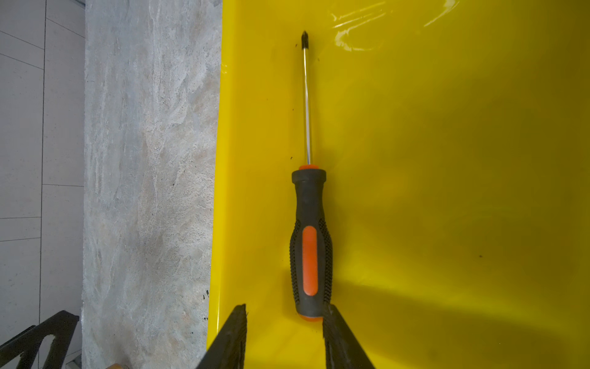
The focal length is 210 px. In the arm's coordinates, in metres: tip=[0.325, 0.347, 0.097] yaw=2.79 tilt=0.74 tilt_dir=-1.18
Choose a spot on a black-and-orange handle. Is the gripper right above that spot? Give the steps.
Black-and-orange handle: pixel (308, 243)
Going straight down, the gripper lands at: (320, 282)
Offset right in the picture ≈ -0.006 m
Offset up in the picture ≈ 0.023 m
Picture right, in the arm's axes = (cos(yaw), sin(yaw)) = (cos(2.79), sin(2.79)) = (-0.939, 0.344)
Picture up, in the arm's axes = (-sin(yaw), cos(yaw)) = (-0.344, -0.939)
Move = offset right · picture right + offset up · picture up = -0.006 · (-0.939, 0.344) + 0.023 · (-0.344, -0.939) = (-0.002, -0.024) m
New position = tip + move = (0.325, 0.347) + (-0.002, -0.024) = (0.323, 0.323) m
Distance to move = √((-0.002)² + (-0.024)²) = 0.024 m
Lined up (within 0.02 m)? 0.024 ≥ 0.02, so no
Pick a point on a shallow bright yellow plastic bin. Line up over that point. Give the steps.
Shallow bright yellow plastic bin: pixel (446, 159)
Going straight down, the gripper lands at: (320, 282)
Offset right in the picture ≈ 0.070 m
Offset up in the picture ≈ 0.071 m
Picture right, in the arm's axes = (cos(yaw), sin(yaw)) = (cos(2.79), sin(2.79)) = (-0.939, 0.344)
Picture up, in the arm's axes = (-sin(yaw), cos(yaw)) = (-0.344, -0.939)
Move = offset right · picture right + offset up · picture up = 0.070 · (-0.939, 0.344) + 0.071 · (-0.344, -0.939) = (-0.090, -0.043) m
New position = tip + move = (0.325, 0.347) + (-0.090, -0.043) = (0.235, 0.304) m
Distance to move = √((-0.090)² + (-0.043)²) = 0.100 m
Lined up before moving (within 0.02 m)? 0.100 ≥ 0.02, so no
